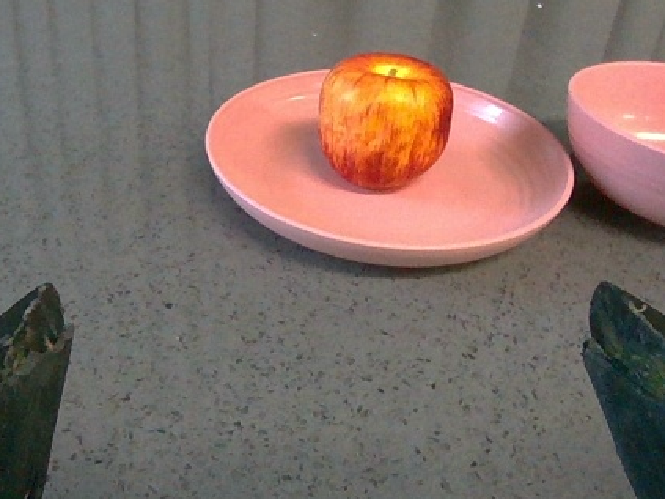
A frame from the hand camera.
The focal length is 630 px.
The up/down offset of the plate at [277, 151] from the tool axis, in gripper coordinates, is 11 centimeters down.
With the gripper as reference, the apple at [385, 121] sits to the right.
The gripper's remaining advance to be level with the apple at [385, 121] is 19 centimeters.
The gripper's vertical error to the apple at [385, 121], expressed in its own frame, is 7 centimeters down.
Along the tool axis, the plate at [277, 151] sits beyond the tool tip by 24 centimeters.
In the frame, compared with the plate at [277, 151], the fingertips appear lower.
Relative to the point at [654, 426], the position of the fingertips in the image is higher.
